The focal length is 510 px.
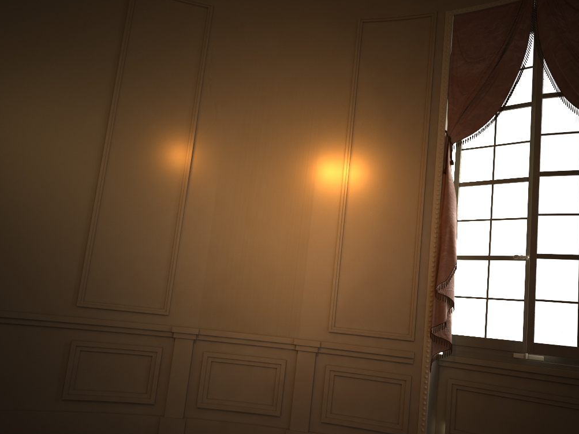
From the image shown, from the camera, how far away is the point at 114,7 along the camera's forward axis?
455cm

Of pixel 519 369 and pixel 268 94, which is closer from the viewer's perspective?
pixel 519 369

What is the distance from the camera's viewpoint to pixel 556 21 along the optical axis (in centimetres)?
386

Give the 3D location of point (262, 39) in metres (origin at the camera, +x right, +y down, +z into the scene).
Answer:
(-0.24, -1.62, 4.77)

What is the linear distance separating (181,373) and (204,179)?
163 cm

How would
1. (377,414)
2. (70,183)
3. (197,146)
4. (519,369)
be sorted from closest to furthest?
(519,369) < (377,414) < (70,183) < (197,146)

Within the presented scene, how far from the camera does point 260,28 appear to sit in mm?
4794

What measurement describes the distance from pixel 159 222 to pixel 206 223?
39 centimetres

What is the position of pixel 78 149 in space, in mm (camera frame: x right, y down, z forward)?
(-1710, -542, 4267)

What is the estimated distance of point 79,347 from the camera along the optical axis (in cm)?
404

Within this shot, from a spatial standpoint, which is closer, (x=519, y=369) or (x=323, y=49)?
(x=519, y=369)

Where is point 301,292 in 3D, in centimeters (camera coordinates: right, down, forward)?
(10, 63, 427)

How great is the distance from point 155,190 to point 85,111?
840 mm

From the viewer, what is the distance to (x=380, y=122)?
442 centimetres

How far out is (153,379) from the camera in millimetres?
4119

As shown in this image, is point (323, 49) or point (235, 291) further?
point (323, 49)

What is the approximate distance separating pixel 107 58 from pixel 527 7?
3454 millimetres

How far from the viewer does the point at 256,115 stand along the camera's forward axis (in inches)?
182

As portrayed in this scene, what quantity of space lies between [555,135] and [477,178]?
2.19 feet

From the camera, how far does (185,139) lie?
4.53 m

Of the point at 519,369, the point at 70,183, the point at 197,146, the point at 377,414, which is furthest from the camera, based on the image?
the point at 197,146

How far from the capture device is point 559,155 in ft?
12.2

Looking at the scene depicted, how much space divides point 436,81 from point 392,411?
8.91 feet
